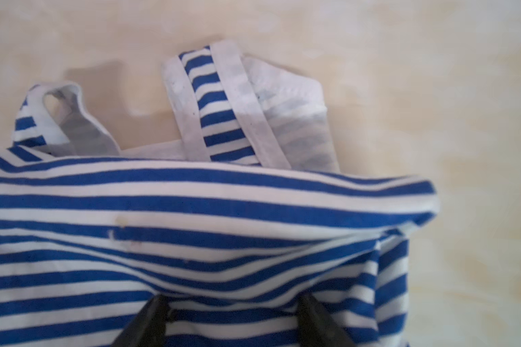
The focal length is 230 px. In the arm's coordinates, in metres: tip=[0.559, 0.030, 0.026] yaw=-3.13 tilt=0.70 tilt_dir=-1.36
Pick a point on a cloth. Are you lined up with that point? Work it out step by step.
Cloth: pixel (59, 220)
Going straight down, the gripper lands at: (227, 311)
Offset right in the picture: about -0.054 m
Offset up in the picture: about 0.035 m
Picture right, in the arm's axes = (cos(yaw), sin(yaw)) = (cos(-3.13), sin(-3.13)) = (-1.000, -0.012)
Picture up, in the arm's axes = (-sin(yaw), cos(yaw)) = (0.012, -1.000)
Move = offset right * picture right + offset up * picture up = -0.054 * (-1.000, -0.012) + 0.035 * (0.012, -1.000) = (0.054, -0.034) m
New position = tip + move = (0.559, 0.030) + (0.054, -0.034) = (0.613, -0.004) m
Length of the move = sqrt(0.054^2 + (-0.034)^2) = 0.064 m
Lined up (within 0.02 m)? 0.064 >= 0.02, so no
